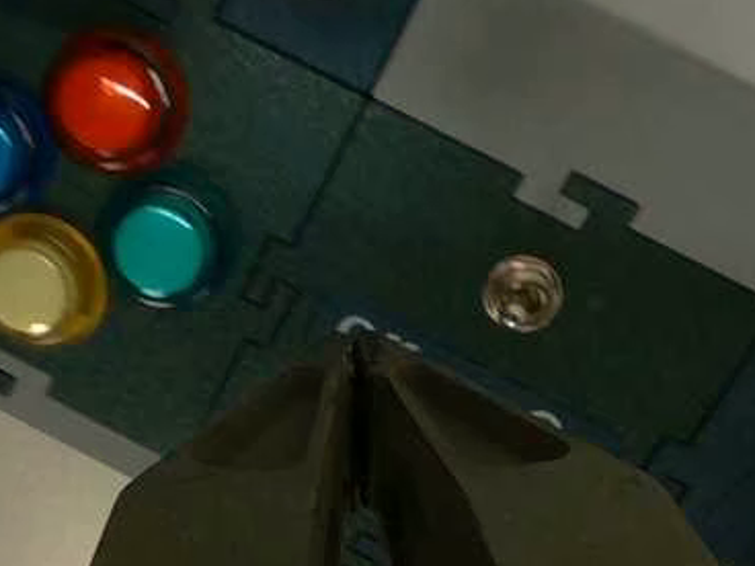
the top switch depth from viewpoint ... 197 mm
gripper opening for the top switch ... 18 mm
